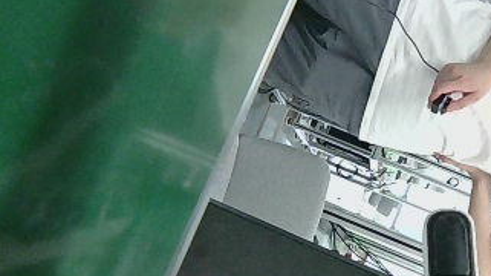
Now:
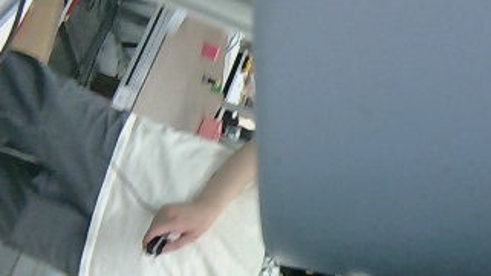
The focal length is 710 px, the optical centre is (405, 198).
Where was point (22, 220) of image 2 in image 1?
[311, 73]
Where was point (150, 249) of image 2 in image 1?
[436, 106]
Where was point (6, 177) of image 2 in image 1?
[297, 31]
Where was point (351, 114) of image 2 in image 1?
out of view
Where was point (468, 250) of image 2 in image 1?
out of view
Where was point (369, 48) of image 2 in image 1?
out of view
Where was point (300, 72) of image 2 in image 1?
out of view
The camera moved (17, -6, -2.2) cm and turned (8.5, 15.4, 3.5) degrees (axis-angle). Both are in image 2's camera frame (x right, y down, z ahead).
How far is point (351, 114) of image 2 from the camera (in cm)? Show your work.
Match in image 1: out of view, so can't triangulate
Depth ~ 11.5 cm
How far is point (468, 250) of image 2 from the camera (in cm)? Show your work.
Match in image 1: out of view, so can't triangulate
Depth ~ 12.1 cm
